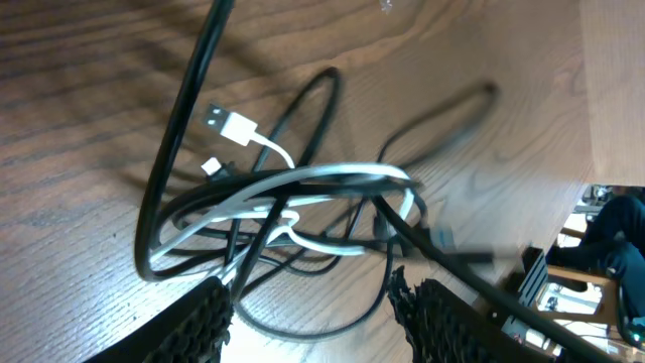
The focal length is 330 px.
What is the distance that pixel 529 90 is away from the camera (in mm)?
509

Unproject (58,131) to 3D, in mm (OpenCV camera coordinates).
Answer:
(-139, -26, 169)

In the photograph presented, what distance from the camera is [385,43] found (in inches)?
12.25

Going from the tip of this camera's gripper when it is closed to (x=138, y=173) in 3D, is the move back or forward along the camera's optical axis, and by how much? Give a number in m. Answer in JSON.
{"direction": "forward", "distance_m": 0.097}

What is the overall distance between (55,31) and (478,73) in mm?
420

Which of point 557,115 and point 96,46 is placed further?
point 557,115

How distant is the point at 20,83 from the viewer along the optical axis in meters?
0.159

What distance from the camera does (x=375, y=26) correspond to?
0.302 metres

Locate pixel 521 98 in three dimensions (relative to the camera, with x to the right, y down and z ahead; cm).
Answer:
(29.9, -12.7, 49.4)

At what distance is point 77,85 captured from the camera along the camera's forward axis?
17.3 centimetres

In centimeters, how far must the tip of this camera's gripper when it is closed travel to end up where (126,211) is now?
15.0

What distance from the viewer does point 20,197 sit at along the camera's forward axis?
16.2 cm

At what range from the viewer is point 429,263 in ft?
1.234

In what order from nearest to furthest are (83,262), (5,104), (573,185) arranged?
1. (5,104)
2. (83,262)
3. (573,185)

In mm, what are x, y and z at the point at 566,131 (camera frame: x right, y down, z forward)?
(464, -97, 621)

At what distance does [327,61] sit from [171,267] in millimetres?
195

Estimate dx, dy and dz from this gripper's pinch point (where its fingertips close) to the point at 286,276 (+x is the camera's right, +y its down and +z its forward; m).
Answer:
(-0.029, 0.042, 0.165)

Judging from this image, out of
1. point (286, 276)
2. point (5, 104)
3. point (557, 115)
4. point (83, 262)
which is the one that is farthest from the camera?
point (557, 115)

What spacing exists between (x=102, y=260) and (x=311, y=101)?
179mm

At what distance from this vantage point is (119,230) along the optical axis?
188 millimetres

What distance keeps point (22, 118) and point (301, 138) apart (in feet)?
0.543

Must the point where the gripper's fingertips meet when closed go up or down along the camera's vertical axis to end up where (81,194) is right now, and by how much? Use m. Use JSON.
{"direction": "up", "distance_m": 0.027}

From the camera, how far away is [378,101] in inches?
12.20

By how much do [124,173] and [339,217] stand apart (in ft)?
0.548

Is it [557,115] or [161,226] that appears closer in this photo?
[161,226]

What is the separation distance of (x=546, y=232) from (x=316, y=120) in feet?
1.771
